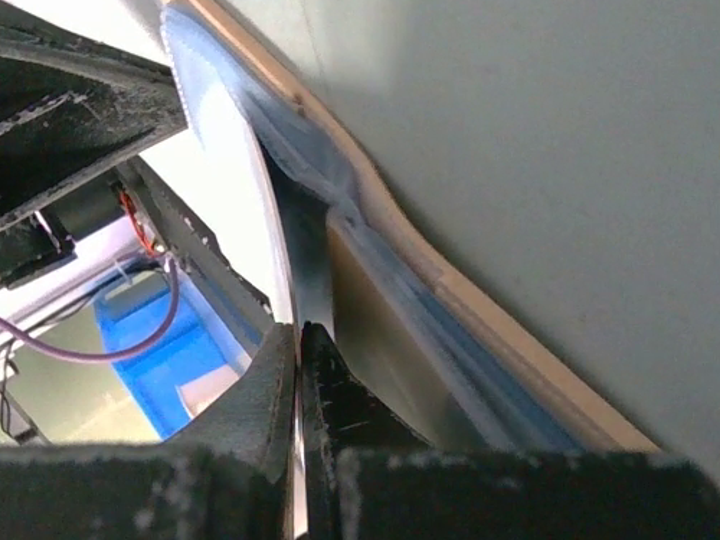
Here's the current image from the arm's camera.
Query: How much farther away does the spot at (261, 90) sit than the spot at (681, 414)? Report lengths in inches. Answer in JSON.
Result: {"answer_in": 1.8}
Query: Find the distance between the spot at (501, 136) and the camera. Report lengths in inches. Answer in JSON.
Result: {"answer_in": 2.7}
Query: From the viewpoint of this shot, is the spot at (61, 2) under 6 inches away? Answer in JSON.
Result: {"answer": false}
